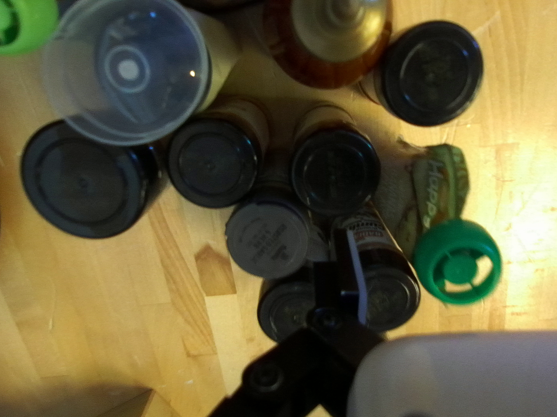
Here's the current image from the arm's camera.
Calculate the distance from the point at (x=371, y=339) to the point at (x=436, y=360). Use inches.

1.0

How far back from the lens is the point at (x=186, y=400)? Use inches.

15.2

The point at (x=431, y=120) or the point at (x=171, y=309): which one is nearer the camera?

point at (x=431, y=120)

Give the depth of the point at (x=353, y=338) relative to the camera. Use inches.

3.9

Quick one: the point at (x=53, y=348) nearer the lens than the point at (x=371, y=339)?

no

